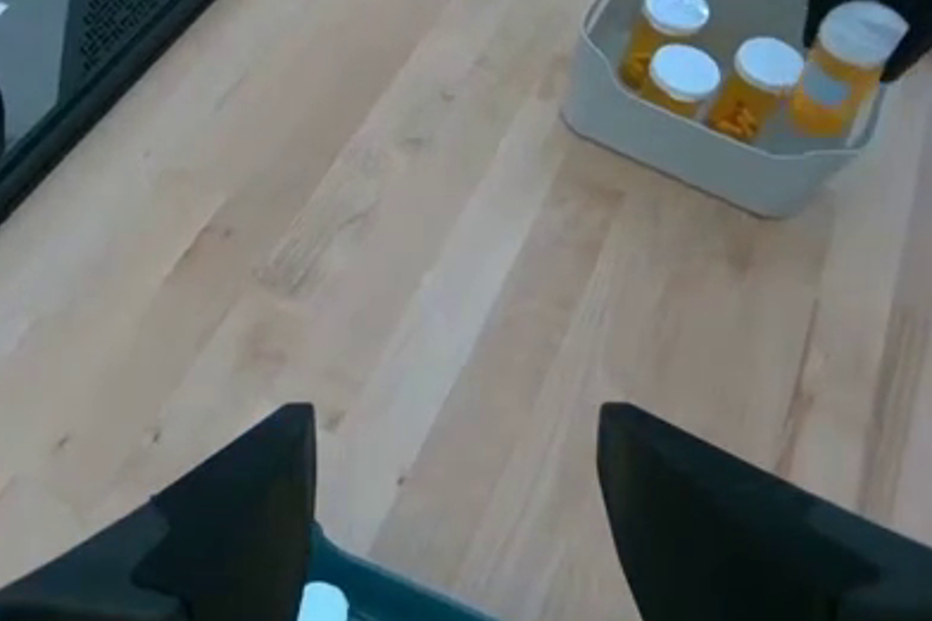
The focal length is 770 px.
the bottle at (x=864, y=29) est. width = 4.0 centimetres
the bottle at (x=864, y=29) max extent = 8.3 centimetres
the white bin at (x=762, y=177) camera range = 49.8 centimetres
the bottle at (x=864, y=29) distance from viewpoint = 42.0 centimetres
